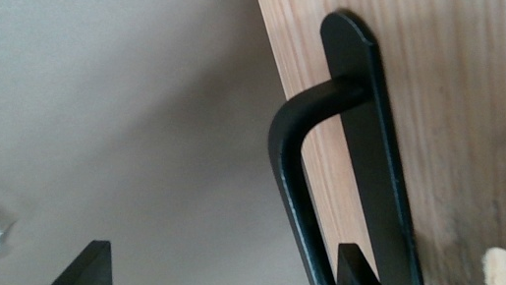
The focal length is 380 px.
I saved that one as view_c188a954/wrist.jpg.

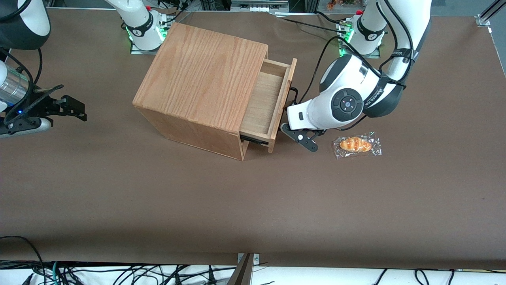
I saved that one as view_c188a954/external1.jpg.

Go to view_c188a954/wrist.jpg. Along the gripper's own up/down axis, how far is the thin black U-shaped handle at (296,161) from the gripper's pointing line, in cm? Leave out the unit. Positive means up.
3.9
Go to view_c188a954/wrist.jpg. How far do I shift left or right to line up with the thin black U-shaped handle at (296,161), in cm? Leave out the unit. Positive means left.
-2.8
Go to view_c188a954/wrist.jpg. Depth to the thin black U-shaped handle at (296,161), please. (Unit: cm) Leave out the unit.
13.0
